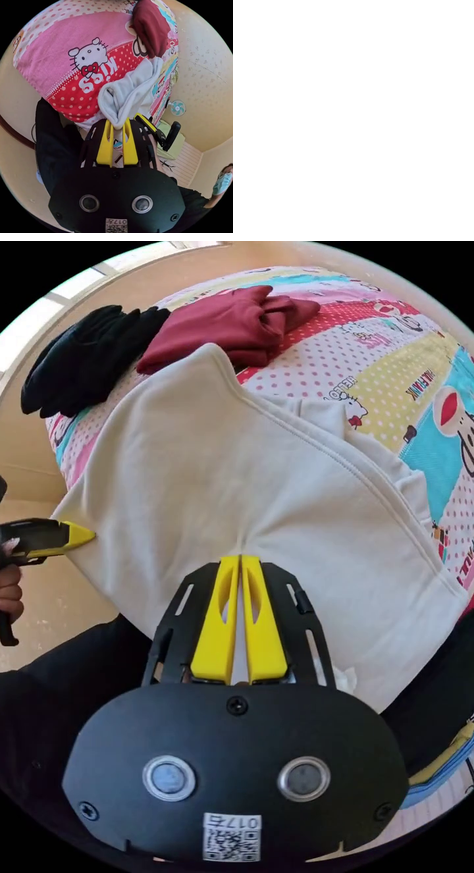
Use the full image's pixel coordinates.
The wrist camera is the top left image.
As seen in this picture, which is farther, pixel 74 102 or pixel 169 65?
pixel 169 65

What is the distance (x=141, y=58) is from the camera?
0.23m

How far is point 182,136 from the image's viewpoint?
200.3cm

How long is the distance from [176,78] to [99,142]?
1556 millimetres

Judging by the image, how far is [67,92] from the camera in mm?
125

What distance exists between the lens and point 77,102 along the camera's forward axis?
14.9 centimetres

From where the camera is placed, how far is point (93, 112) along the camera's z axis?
18.7 centimetres

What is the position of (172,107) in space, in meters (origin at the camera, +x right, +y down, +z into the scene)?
(1.332, -0.231, 1.428)

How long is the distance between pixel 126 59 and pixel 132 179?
266 mm

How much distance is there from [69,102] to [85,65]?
8.4 centimetres

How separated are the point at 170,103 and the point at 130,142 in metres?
2.03

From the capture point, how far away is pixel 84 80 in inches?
5.20

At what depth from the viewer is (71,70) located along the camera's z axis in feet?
0.35

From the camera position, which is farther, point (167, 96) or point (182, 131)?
point (182, 131)

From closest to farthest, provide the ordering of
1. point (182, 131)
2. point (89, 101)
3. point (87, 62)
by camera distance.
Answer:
point (87, 62) < point (89, 101) < point (182, 131)

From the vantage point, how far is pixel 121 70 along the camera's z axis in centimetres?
19.1

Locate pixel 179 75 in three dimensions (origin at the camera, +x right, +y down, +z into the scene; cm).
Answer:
(126.5, -84.3, 102.5)
